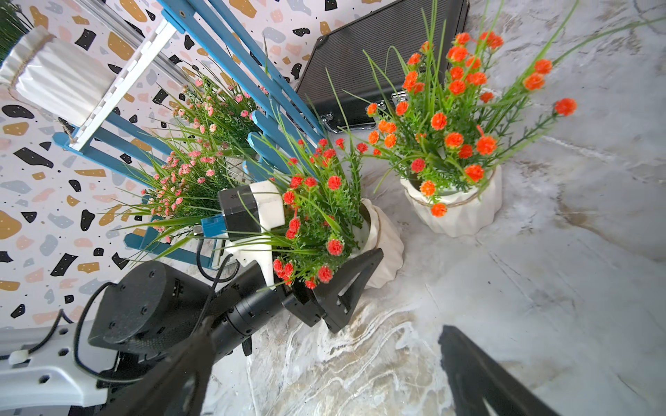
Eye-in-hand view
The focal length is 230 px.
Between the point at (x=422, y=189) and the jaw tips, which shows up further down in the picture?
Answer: the jaw tips
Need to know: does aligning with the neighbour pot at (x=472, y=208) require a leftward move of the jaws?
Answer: no
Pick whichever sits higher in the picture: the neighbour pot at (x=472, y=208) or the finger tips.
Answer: the neighbour pot at (x=472, y=208)
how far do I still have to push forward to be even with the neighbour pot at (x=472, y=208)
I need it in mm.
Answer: 129
